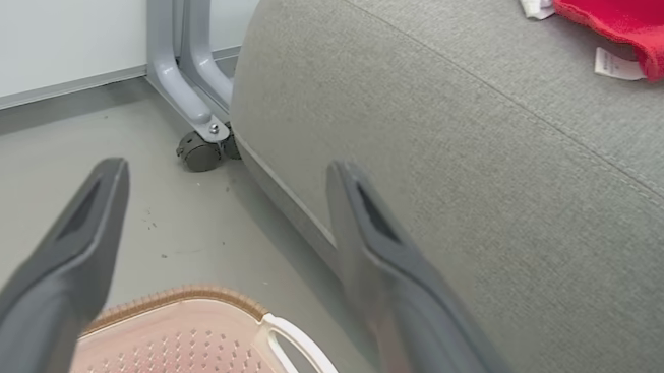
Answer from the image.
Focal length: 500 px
<question>Depth reading at the point at (x=622, y=198)? (Unit: centimetres) No need to be exact.</question>
<answer>35</answer>
<question>How much distance separates the camera from the point at (x=518, y=30)? (Unit: centimetres) No need to be exact.</question>
<answer>42</answer>
<question>Quick one: the point at (x=172, y=82) or the point at (x=237, y=258), which is farther out from the camera?</question>
<answer>point at (x=172, y=82)</answer>
<question>I'd like the distance from the camera to the point at (x=236, y=80). (Unit: centimetres) No need to be exact.</question>
<answer>59</answer>
<question>What's the z-distance of the point at (x=134, y=260) from the camera? (Unit: centimetres) No need to be exact.</question>
<answer>57</answer>
<question>Is the camera more than 10 centimetres away from the point at (x=33, y=342)? (yes/no)</question>
<answer>No</answer>
